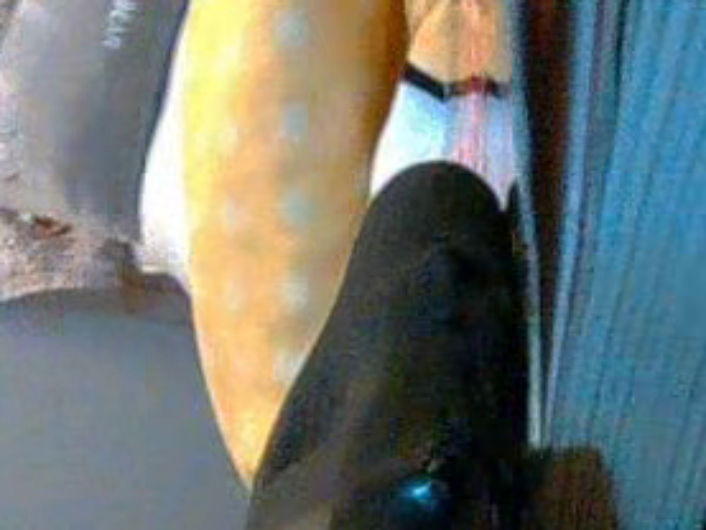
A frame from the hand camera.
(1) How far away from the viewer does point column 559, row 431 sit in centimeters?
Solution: Roughly 6.5 cm
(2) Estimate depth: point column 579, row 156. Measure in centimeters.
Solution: Roughly 5.9 cm
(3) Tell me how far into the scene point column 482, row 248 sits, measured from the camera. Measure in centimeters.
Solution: Roughly 7.1 cm
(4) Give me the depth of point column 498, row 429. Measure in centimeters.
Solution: Roughly 6.2 cm
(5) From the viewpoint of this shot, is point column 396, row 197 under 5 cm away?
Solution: No
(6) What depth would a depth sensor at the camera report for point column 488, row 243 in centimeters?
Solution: Roughly 7.2 cm
